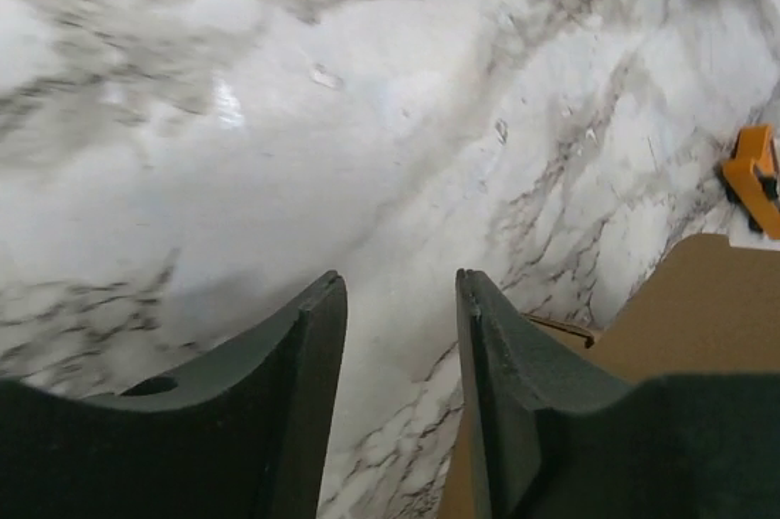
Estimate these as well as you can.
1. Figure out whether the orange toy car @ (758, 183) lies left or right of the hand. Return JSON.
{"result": "right"}
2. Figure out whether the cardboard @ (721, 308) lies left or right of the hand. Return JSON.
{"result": "right"}
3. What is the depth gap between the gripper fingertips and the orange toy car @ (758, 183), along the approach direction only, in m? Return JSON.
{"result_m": 0.139}
